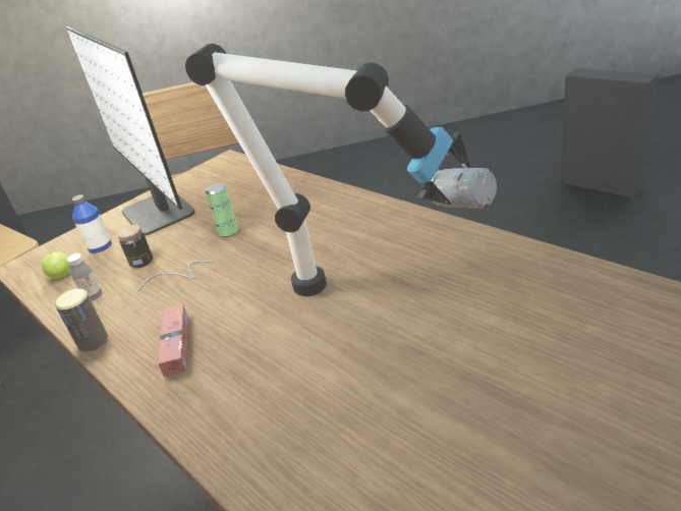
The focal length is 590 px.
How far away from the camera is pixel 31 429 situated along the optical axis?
2.106 m

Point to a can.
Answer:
[222,210]

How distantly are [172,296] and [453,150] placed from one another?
71.1 cm

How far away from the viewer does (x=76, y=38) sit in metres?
1.580

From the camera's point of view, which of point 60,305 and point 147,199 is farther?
point 147,199

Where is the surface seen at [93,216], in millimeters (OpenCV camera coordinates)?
(-651, -103, 1517)

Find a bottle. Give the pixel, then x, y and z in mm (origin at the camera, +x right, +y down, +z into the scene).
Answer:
[83, 276], at (-594, 48, 1334)

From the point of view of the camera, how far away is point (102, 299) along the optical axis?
136.7cm

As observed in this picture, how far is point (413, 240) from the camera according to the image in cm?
136.5

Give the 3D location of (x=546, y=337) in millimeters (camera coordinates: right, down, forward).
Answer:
(357, 142, 1046)

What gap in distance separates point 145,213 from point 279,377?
85.4cm

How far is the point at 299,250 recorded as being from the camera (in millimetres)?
1200

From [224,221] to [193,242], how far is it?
0.108m

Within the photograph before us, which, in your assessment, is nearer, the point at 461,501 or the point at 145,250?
the point at 461,501

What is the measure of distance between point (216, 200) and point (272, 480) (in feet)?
2.538

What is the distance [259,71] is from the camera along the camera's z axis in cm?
96.8

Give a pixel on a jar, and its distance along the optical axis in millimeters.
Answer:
[134, 246], 1422 millimeters

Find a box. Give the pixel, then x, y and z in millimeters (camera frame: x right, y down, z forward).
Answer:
[173,341], at (-327, 169, 1139)

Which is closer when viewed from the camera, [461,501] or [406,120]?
[461,501]

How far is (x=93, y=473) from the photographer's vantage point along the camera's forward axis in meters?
1.894

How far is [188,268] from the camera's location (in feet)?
4.645
